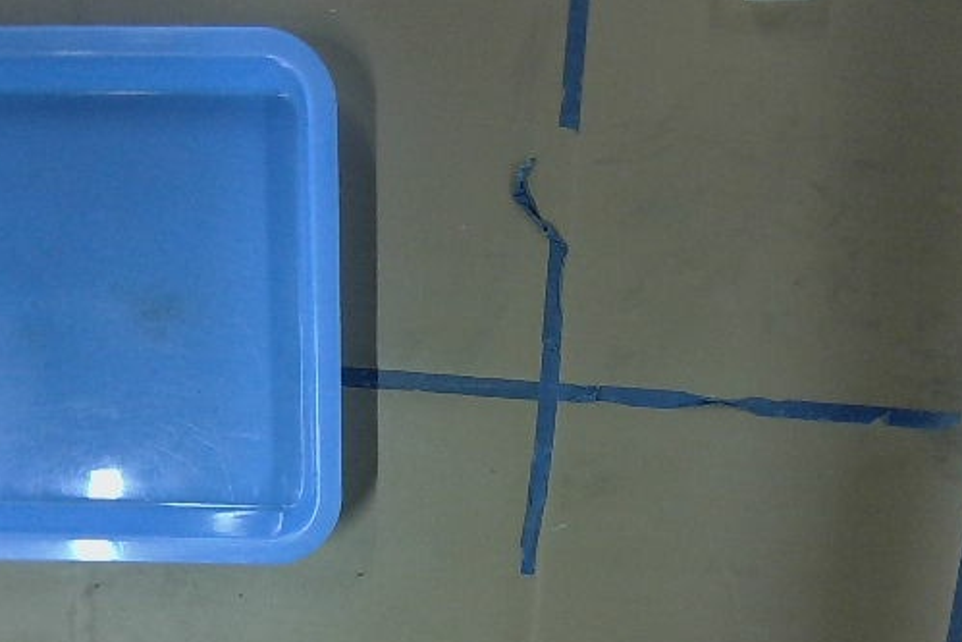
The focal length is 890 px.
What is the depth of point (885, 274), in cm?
46.3
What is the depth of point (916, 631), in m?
0.492
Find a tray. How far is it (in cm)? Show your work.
Pixel: (91, 213)
Edges: (93, 27), (93, 558)
Span in pixels = 558 - 27 = 531 px
Physical span: about 26.3 cm
Distance = focal length * physical span / span in pixels = 890 * 26.3 / 531 = 44.1 cm
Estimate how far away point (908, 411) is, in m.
0.474
